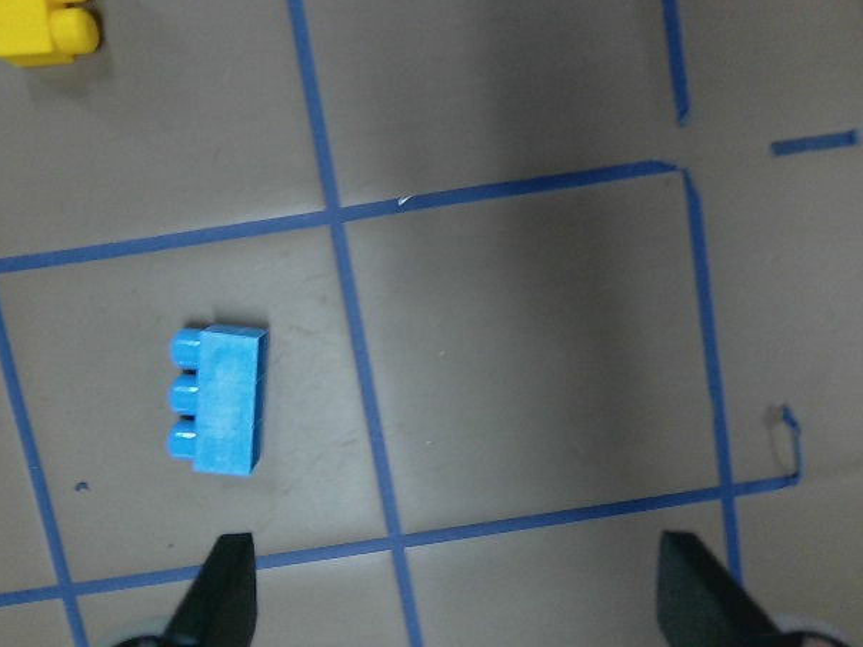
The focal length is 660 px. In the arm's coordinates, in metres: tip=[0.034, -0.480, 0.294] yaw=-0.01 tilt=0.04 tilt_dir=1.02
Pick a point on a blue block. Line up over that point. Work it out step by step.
Blue block: pixel (220, 397)
Spot straight below the gripper: (423, 354)
Gap right in the image ≈ -0.132 m
Gap up in the image ≈ -0.019 m
Image right, in the arm's axes = (cos(yaw), sin(yaw)) = (cos(-0.01), sin(-0.01)) = (1.000, -0.010)
Image up, in the arm's axes = (-sin(yaw), cos(yaw)) = (0.010, 1.000)
Move = gap right · image right + gap up · image up = -0.132 · (1.000, -0.010) + (-0.019) · (0.010, 1.000) = (-0.132, -0.018) m
Target = tip + move = (0.034, -0.480) + (-0.132, -0.018) = (-0.098, -0.498) m
Length of the move = √((-0.132)² + (-0.018)²) = 0.133 m
Lined up to begin with (within 0.02 m)? 0.133 ≥ 0.02, so no
